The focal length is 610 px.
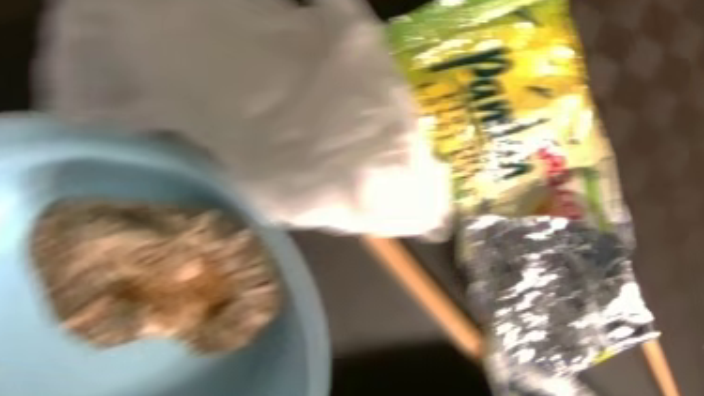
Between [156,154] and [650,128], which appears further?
[650,128]

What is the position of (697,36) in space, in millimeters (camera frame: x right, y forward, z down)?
(120, 197, -57)

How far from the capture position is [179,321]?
180mm

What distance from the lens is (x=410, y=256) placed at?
196 mm

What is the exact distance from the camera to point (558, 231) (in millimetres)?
181

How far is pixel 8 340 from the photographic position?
0.636ft

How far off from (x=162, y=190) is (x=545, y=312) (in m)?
0.116

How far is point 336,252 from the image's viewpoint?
7.79 inches

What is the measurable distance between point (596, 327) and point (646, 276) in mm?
36

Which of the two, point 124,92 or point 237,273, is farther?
point 237,273

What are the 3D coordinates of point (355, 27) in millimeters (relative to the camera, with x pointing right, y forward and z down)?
(2, 164, -45)

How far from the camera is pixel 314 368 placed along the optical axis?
15.5 centimetres

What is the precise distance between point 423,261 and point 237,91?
8.5 cm

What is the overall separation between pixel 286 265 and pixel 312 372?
2.8cm

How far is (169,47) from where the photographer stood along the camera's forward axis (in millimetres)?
139

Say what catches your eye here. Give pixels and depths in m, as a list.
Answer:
- chopsticks [419, 291]: 0.196 m

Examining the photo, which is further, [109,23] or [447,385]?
[447,385]

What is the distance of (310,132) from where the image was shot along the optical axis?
6.09 inches
